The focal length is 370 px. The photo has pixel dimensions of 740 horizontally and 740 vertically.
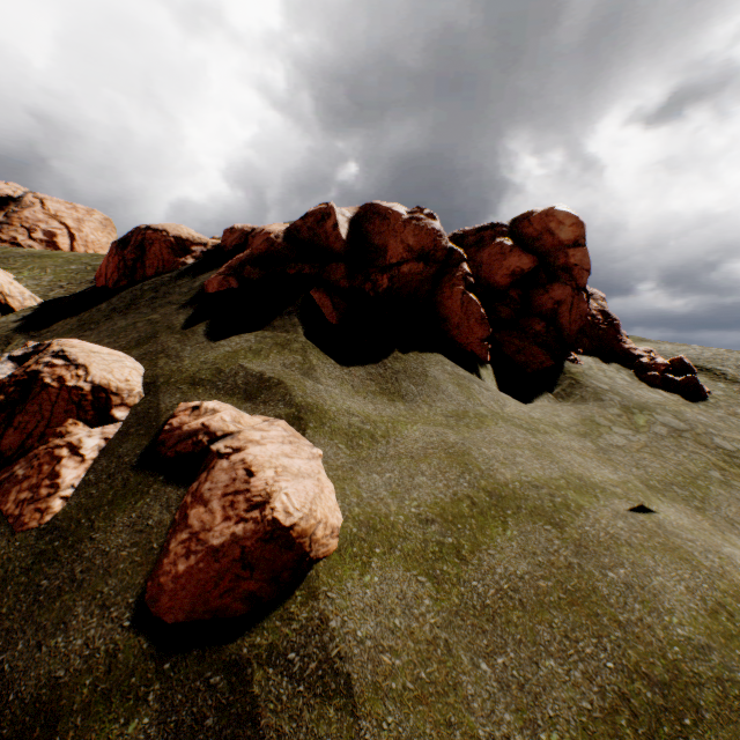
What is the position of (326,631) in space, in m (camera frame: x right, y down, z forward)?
(-0.55, 3.33, 4.70)

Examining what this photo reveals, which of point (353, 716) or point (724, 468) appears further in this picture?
point (724, 468)

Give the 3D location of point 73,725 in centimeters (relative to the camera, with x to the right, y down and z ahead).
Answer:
(-336, 402, 419)

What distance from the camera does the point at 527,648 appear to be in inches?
210

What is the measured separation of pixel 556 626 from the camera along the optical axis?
18.5 ft

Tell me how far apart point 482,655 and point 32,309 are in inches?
986

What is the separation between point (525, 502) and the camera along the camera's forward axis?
25.1 ft

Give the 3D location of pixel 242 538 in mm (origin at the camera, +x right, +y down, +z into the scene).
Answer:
(-1830, 2410, 5301)

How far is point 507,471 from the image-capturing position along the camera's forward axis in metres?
8.36

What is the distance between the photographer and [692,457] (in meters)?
13.1

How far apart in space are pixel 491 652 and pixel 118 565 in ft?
18.6

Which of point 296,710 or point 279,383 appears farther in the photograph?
point 279,383

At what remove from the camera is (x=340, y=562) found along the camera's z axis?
5566mm

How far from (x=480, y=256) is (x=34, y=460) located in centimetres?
2086

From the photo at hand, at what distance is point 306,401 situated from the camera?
891 centimetres

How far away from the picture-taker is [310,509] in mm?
5758

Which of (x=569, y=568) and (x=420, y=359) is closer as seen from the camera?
(x=569, y=568)

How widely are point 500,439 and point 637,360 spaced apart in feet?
52.4

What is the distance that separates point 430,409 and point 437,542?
4.80 metres

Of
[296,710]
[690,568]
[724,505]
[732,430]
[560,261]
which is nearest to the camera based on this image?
[296,710]

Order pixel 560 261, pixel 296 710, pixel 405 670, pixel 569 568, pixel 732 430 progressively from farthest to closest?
pixel 560 261, pixel 732 430, pixel 569 568, pixel 405 670, pixel 296 710

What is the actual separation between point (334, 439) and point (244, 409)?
7.66 ft

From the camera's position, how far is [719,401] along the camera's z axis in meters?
18.1
